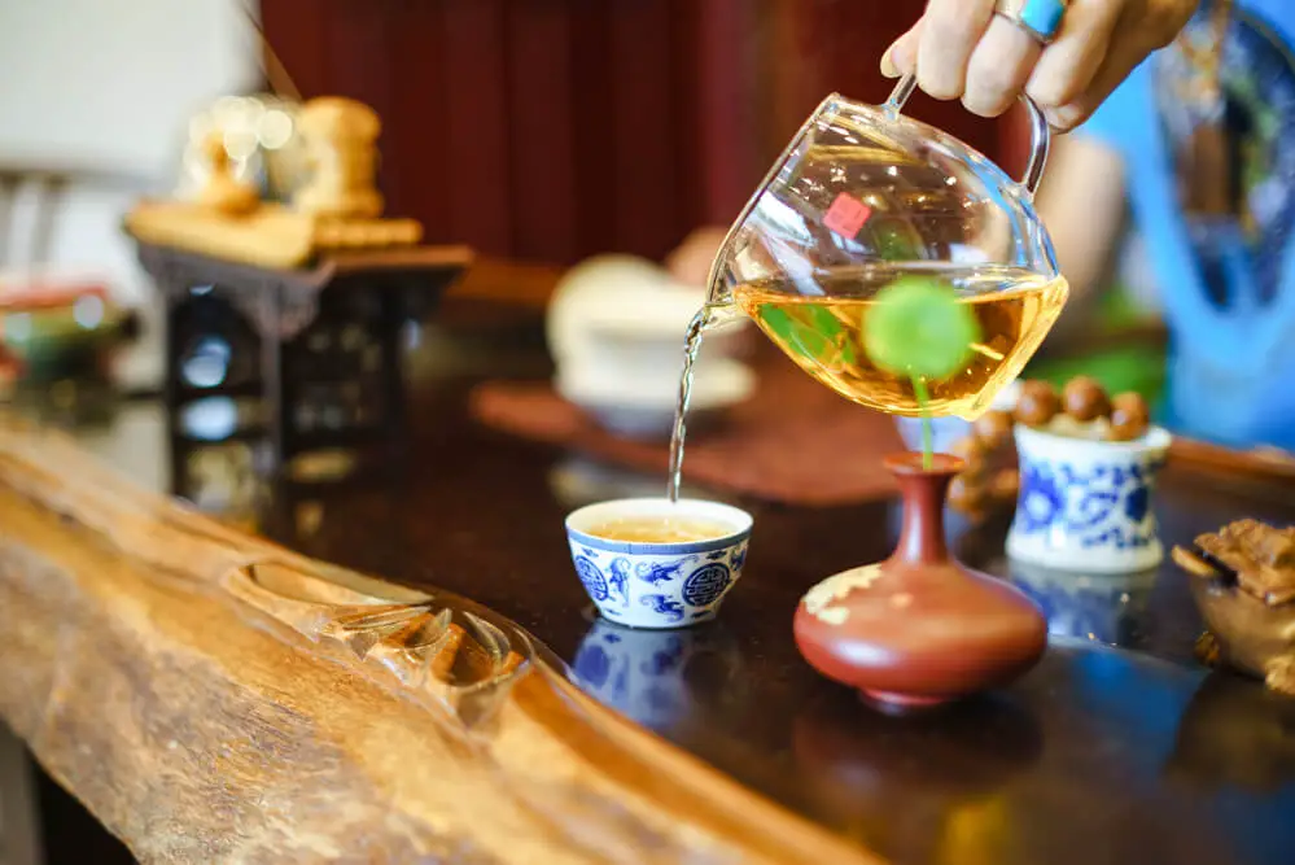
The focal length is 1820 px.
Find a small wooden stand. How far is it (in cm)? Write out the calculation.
Position in the image: (293, 300)
Edges: (278, 498), (324, 97)
Apparent span = √((324 − 278)² + (498 − 97)²) = 404 px
Actual span ≈ 22.1 cm
Distance from the camera = focal length × actual span ÷ apparent span = 1820 × 22.1 ÷ 404 = 99.6 cm
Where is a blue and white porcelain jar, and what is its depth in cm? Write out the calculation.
Position in the image: (1086, 502)
Edges: (1016, 505), (1150, 498)
Apparent span = √((1150 − 1016)² + (505 − 498)²) = 134 px
Actual span ≈ 5.3 cm
Distance from the camera = focal length × actual span ÷ apparent span = 1820 × 5.3 ÷ 134 = 72.0 cm
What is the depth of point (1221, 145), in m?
1.146
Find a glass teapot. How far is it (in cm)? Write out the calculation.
Position in the image: (883, 237)
Edges: (733, 227), (1064, 282)
Apparent span = √((1064 − 733)² + (282 − 227)²) = 336 px
Actual span ≈ 11.3 cm
Distance from the camera = focal length × actual span ÷ apparent span = 1820 × 11.3 ÷ 336 = 61.2 cm
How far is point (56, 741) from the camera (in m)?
0.790
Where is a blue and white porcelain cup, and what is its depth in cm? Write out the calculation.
Position in the image: (659, 564)
Edges: (576, 563), (746, 560)
Apparent span = √((746 − 576)² + (563 − 560)²) = 170 px
Actual span ≈ 6.1 cm
Distance from the camera = focal length × actual span ÷ apparent span = 1820 × 6.1 ÷ 170 = 65.3 cm
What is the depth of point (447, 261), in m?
0.985
